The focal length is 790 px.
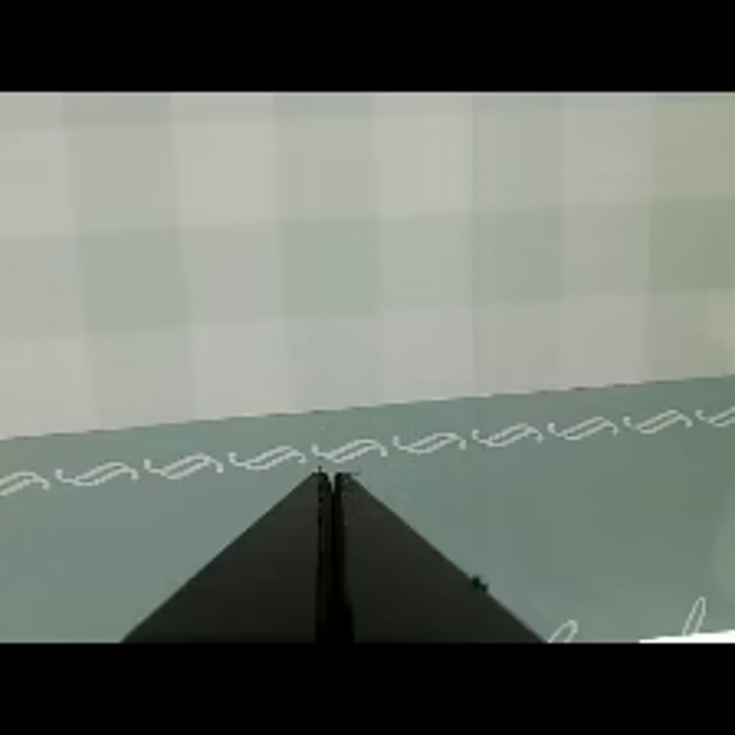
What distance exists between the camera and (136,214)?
0.305 metres

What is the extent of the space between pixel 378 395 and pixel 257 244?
0.080 m

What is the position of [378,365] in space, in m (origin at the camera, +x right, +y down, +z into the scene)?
(0.015, -0.006, 0.330)

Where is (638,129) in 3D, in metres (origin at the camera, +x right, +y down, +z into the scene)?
(0.121, -0.103, 0.324)

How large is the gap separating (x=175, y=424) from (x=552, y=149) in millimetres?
191

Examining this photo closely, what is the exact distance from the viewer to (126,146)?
11.75 inches

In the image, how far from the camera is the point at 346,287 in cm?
32.1

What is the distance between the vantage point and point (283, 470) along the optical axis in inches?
13.12

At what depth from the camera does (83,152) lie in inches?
11.70

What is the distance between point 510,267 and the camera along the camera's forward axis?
0.328 m

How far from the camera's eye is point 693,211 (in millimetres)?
334

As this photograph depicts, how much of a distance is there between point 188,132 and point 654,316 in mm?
209

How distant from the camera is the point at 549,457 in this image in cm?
34.8

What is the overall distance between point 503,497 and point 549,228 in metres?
0.118

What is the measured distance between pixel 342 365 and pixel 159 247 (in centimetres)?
8.7

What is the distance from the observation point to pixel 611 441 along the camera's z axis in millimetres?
350

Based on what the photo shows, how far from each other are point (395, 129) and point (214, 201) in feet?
0.251

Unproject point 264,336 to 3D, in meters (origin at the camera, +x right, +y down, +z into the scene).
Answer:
(-0.032, -0.018, 0.321)
